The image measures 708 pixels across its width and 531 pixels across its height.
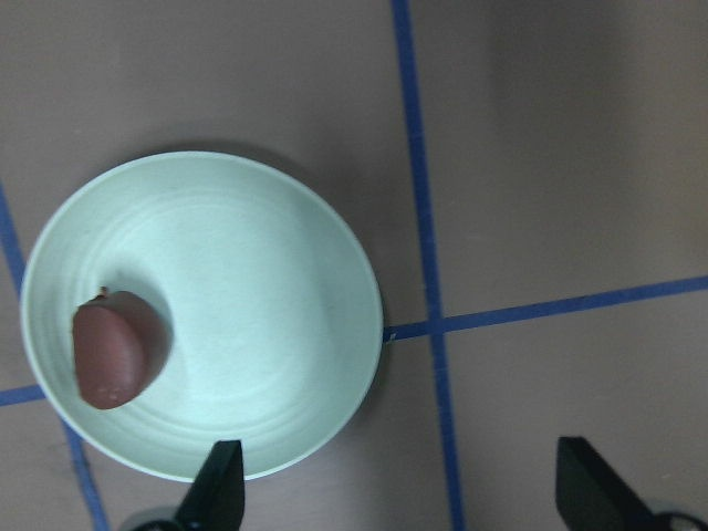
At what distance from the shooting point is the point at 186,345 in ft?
1.033

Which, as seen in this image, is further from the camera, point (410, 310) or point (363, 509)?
point (363, 509)

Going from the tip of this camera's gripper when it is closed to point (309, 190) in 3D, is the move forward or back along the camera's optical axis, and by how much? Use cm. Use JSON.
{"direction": "forward", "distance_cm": 11.7}

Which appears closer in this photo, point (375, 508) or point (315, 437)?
point (315, 437)

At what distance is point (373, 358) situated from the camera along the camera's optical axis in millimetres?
305

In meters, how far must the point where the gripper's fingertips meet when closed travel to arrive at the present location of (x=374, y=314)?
0.145

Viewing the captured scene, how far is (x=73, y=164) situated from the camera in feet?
0.942

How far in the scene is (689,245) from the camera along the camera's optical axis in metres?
0.336

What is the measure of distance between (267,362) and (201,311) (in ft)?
0.169

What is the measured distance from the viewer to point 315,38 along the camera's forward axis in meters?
0.285

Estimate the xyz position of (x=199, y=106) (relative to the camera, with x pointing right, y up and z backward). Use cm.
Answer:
(-8.9, 8.9, -28.7)

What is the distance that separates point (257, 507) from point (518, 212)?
0.264 m

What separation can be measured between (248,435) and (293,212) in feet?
0.484

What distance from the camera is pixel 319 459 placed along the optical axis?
347 mm

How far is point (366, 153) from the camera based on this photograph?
30.2 cm

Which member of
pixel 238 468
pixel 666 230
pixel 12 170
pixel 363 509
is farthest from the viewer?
pixel 363 509

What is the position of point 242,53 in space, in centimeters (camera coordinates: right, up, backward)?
(-6.4, 11.7, -28.3)

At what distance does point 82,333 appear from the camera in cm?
27.3

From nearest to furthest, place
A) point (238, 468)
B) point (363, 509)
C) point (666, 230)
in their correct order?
1. point (238, 468)
2. point (666, 230)
3. point (363, 509)

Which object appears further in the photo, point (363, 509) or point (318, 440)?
point (363, 509)

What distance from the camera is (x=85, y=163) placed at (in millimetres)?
288

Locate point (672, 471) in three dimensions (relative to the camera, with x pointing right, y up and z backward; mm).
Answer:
(233, -154, -379)

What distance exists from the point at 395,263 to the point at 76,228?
183mm

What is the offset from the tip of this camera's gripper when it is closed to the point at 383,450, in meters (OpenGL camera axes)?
(0.005, -0.069, -0.190)

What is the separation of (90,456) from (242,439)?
100 millimetres

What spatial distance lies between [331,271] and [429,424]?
130mm

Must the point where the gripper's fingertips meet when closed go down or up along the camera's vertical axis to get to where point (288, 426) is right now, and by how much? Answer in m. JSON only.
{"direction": "down", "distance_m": 0.045}
